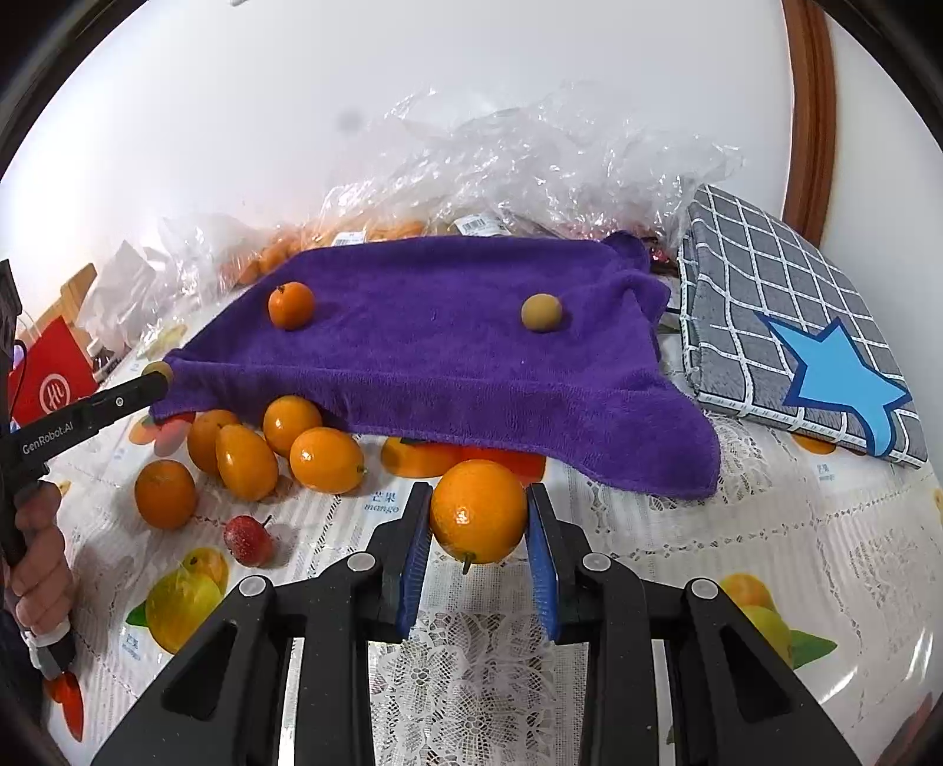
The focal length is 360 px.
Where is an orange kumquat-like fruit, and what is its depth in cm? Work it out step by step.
Position in the image: (478, 512)
Edge pixels: (442, 547), (517, 476)
Span in the image = √((517 - 442)² + (547 - 476)²) = 103 px
Actual span ≈ 3.1 cm
Distance = focal length · actual span / span in the image = 360 · 3.1 / 103 = 10.8 cm
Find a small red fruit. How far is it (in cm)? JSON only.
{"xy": [247, 538], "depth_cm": 12.7}
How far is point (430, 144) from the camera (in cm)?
37.0
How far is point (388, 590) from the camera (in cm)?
6.8
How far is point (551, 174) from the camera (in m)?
0.34
